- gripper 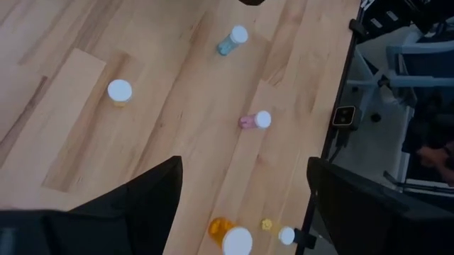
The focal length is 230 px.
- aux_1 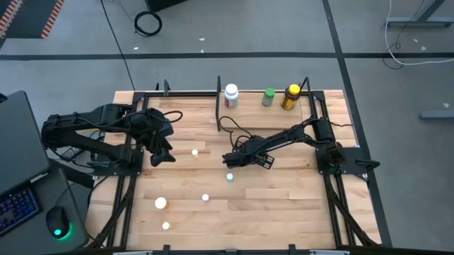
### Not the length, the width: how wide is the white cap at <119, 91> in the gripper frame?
0.025 meters

